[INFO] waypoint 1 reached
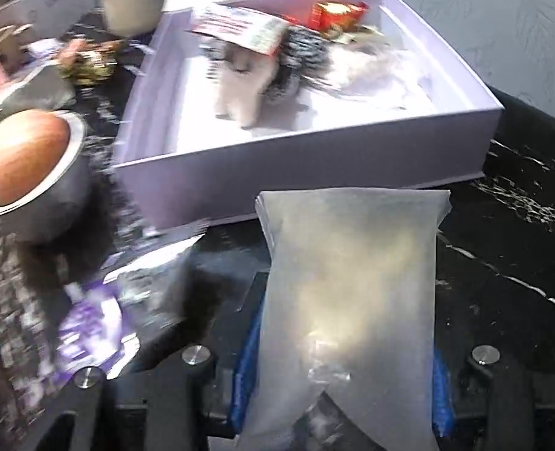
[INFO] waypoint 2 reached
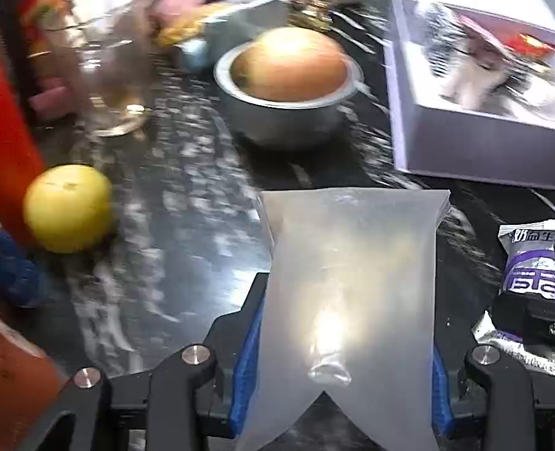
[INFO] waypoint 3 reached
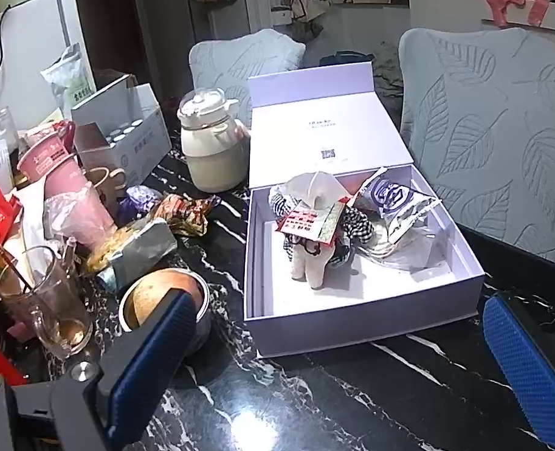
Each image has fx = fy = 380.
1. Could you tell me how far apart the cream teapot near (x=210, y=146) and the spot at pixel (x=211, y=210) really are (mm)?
The distance is about 96 mm.
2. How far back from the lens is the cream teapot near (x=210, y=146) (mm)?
Roughly 557 mm.
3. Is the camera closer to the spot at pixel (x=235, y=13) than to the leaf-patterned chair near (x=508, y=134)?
nope
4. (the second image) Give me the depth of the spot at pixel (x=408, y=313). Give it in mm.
It's about 93 mm away.
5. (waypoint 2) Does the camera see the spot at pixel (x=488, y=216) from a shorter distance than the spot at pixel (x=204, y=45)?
yep
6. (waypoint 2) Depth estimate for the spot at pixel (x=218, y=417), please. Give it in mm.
69 mm or so.
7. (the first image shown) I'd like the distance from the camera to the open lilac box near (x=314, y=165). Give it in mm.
The camera is 198 mm from the open lilac box near (x=314, y=165).
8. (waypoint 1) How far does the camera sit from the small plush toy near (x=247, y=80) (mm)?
I'd estimate 246 mm.
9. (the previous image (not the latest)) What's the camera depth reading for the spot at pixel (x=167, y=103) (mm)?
It's roughly 319 mm from the lens.
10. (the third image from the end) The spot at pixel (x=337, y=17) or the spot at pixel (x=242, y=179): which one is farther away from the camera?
The farther one is the spot at pixel (x=337, y=17).
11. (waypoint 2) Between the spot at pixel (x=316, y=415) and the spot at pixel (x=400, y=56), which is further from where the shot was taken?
I think the spot at pixel (x=400, y=56).
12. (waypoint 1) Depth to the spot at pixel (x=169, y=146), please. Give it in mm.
Approximately 271 mm.
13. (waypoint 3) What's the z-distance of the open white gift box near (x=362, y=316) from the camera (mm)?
Close to 320 mm.
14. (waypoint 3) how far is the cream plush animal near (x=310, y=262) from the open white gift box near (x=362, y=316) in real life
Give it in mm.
The distance is about 97 mm.
